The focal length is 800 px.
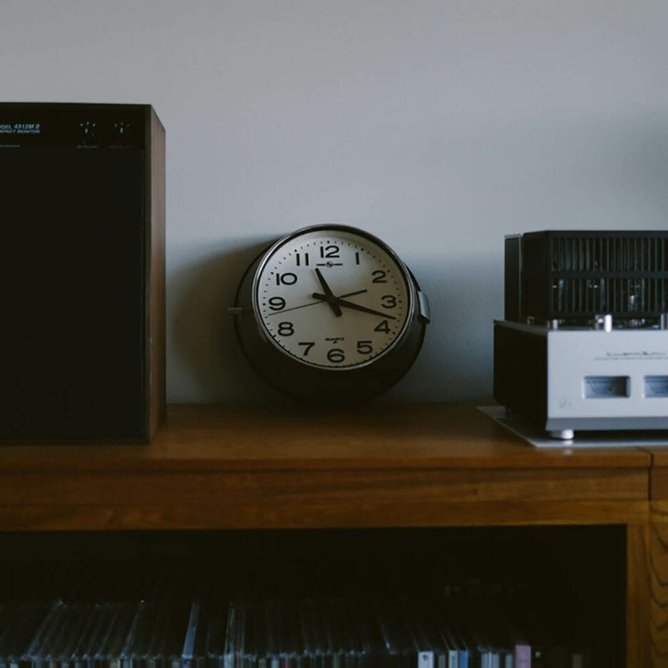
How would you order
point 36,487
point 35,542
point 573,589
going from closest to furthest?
point 36,487 → point 573,589 → point 35,542

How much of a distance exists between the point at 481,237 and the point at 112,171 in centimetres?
64

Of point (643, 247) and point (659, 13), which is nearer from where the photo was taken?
point (643, 247)

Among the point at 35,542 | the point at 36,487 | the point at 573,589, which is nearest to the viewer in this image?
the point at 36,487

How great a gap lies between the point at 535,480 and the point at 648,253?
0.32 meters

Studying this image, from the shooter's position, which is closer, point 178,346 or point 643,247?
point 643,247

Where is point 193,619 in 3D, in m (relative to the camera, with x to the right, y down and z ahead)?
(-0.18, 0.37, 1.03)

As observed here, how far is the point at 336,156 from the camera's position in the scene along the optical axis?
1.32 metres

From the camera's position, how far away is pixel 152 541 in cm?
129

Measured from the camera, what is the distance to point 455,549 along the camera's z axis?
1316 mm

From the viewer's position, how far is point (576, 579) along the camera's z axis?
1.09 metres

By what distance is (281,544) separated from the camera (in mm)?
1306

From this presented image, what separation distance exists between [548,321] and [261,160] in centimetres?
57

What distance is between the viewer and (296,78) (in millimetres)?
1312

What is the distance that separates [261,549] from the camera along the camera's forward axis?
1.30 meters

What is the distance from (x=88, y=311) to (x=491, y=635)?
0.65 m

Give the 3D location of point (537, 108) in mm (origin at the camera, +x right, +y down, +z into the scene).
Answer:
(343, -380, 1339)

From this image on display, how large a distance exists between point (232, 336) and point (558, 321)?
1.83 feet

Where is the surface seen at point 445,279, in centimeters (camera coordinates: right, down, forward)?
(19, -9, 135)

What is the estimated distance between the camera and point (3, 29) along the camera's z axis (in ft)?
4.22

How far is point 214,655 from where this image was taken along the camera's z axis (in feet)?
3.17

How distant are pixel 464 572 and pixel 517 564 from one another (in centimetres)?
11
